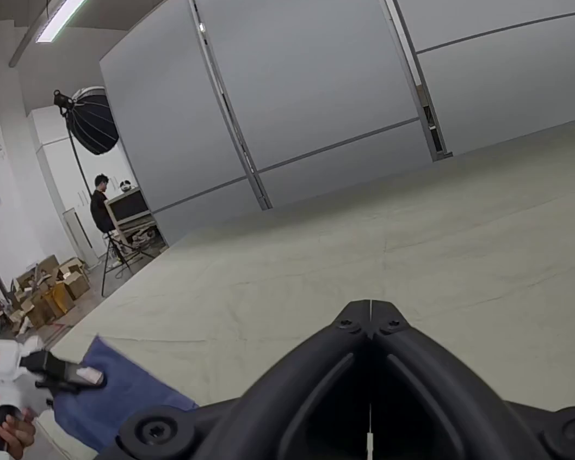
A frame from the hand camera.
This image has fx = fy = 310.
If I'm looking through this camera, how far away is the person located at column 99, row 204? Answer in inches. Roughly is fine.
171in
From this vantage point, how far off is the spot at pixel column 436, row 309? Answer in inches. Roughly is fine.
16in
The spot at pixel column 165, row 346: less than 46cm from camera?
no
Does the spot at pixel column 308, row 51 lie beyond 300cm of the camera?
no
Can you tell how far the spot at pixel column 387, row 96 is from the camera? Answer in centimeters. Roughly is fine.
133cm
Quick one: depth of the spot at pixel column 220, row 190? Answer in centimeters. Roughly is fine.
191cm
